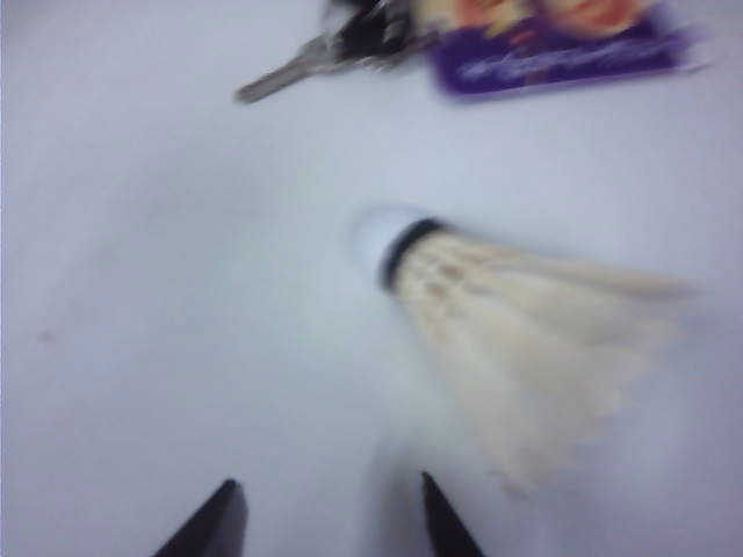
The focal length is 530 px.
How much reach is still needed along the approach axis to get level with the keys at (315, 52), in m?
0.161 m

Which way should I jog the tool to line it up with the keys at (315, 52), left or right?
left

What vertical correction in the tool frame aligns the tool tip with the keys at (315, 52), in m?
up: 0.057 m

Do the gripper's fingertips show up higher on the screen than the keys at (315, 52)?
no

